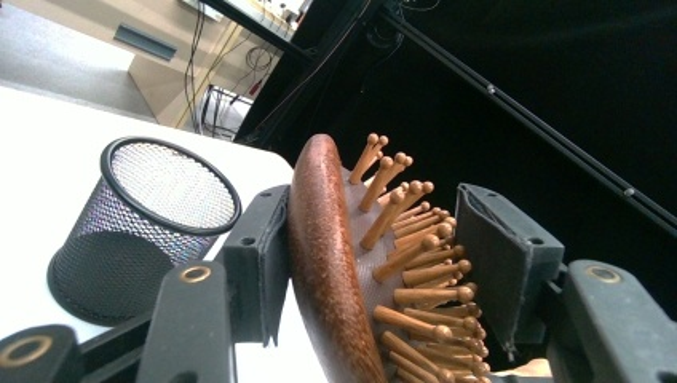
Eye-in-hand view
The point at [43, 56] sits 57 in from the camera.
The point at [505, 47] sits 45 in from the camera.
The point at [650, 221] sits 36 in from the camera.
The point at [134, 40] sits 50 in from the camera.
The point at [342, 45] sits 54 in from the camera.
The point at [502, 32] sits 46 in from the camera.
